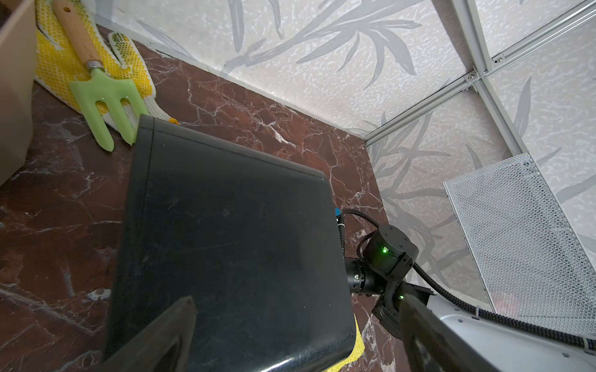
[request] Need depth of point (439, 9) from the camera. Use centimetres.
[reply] The camera is 46.2 cm from point (439, 9).
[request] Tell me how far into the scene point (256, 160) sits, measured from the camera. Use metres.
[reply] 0.193 m, roughly.
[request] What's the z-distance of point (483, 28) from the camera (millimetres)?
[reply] 515 mm, roughly.
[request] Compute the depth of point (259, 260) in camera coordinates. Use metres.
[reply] Estimated at 0.161 m.
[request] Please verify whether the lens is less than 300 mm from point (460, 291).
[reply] no
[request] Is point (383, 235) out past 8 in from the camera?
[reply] yes
